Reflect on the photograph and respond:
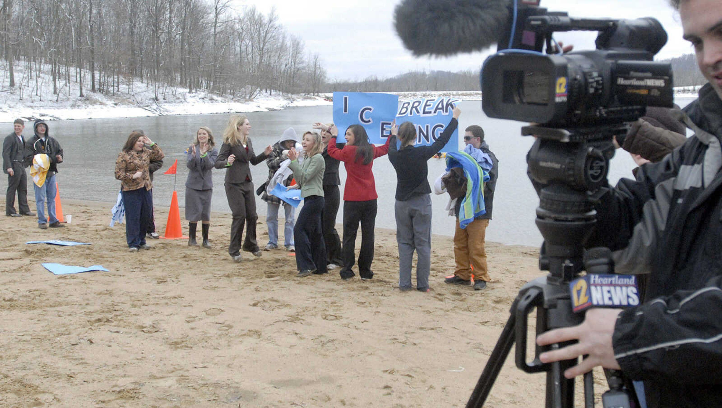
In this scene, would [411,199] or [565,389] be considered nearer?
[565,389]

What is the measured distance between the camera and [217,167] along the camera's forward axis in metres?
8.37

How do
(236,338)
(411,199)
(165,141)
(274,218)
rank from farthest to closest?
(165,141)
(274,218)
(411,199)
(236,338)

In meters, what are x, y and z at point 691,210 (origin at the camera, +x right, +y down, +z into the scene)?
(0.77, 0.02, 1.46)

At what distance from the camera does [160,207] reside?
1244 centimetres

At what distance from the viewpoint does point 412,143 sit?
677 cm

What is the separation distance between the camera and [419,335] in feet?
17.3

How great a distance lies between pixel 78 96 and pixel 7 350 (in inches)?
2025

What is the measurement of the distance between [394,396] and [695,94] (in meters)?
2.45

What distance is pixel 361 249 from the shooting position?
7273 millimetres

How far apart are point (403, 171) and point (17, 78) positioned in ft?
178

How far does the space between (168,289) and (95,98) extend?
49.7 metres

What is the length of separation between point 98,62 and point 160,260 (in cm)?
5549

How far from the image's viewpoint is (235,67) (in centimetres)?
7962

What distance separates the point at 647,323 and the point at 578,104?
1.79ft

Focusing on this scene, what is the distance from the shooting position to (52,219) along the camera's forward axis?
10102 mm

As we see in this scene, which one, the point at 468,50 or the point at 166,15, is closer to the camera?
the point at 468,50

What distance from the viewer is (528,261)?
27.7 feet

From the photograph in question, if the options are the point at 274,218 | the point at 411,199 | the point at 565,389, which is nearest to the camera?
the point at 565,389

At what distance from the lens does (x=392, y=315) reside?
585 centimetres

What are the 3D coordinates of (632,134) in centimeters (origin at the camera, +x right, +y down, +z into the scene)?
(139, -36, 324)

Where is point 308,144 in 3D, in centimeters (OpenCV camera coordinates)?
(-61, -70, 740)

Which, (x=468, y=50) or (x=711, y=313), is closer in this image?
(x=711, y=313)
